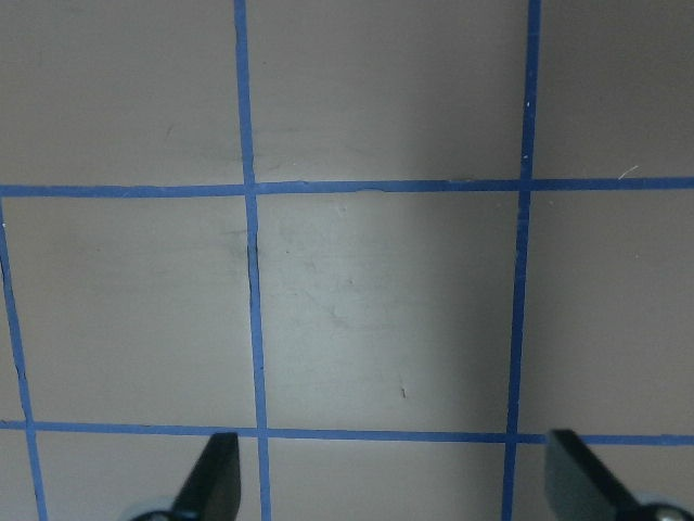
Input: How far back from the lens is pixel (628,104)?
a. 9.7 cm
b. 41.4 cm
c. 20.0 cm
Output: b
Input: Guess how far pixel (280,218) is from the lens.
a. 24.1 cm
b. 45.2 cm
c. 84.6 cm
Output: b
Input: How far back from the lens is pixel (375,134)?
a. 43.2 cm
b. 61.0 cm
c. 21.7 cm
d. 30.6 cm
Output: a
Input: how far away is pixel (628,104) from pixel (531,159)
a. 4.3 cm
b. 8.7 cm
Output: b
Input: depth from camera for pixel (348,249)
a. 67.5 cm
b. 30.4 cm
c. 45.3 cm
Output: c
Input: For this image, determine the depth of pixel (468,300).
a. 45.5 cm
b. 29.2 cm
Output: a
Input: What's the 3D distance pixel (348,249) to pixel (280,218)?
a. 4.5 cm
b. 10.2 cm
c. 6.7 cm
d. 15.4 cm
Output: c
